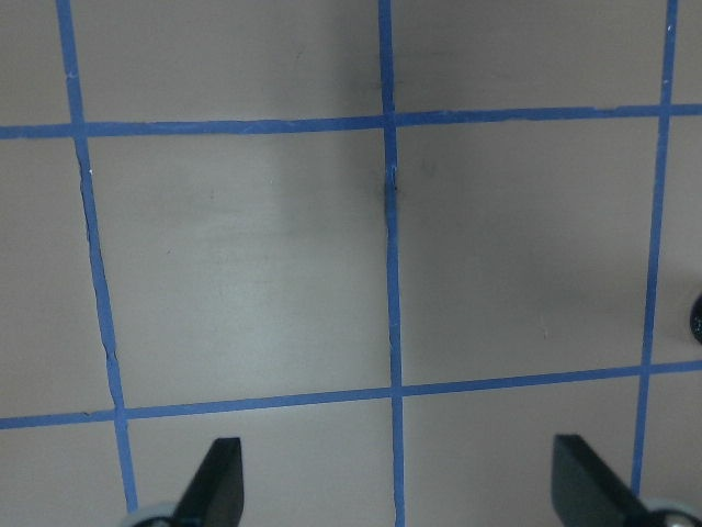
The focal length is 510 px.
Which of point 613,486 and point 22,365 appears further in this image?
point 22,365

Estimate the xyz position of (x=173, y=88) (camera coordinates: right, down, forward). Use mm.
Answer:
(-138, -136, 391)

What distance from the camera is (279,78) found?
397 mm

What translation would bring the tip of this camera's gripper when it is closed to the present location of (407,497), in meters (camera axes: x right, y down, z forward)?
(0.038, 0.163, 0.322)

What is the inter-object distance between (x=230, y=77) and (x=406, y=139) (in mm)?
146

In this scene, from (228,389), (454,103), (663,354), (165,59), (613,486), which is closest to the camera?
(613,486)

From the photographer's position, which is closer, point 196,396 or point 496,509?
point 196,396

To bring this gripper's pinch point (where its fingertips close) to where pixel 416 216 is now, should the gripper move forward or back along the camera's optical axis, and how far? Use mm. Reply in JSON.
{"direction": "forward", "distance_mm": 270}

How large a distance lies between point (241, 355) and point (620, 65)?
40.2 cm

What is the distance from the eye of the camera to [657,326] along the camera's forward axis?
475mm

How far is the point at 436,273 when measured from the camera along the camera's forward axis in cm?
44.2

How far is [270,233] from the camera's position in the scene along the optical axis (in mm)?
420

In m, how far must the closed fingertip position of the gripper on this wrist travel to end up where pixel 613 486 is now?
0.065

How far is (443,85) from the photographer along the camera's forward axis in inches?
16.21

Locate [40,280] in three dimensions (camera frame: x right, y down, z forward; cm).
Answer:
(-25.3, 1.2, 40.9)

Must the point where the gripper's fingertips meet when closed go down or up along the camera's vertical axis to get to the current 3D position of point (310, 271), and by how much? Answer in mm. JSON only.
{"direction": "up", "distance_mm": 52}

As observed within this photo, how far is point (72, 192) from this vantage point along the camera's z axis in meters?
0.398

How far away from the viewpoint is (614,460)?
499 mm

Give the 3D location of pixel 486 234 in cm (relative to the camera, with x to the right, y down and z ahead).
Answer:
(11.5, -2.7, 44.0)

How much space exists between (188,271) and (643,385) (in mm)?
433

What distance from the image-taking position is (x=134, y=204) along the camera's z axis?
0.405 meters

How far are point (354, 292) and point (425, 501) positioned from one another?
0.713ft

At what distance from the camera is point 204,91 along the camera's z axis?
0.394 meters

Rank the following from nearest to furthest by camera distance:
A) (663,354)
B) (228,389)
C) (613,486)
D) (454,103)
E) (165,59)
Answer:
(613,486) → (165,59) → (454,103) → (228,389) → (663,354)

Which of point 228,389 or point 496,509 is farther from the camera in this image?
point 496,509

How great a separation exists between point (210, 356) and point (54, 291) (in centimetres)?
13.4

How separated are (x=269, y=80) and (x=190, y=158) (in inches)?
3.43
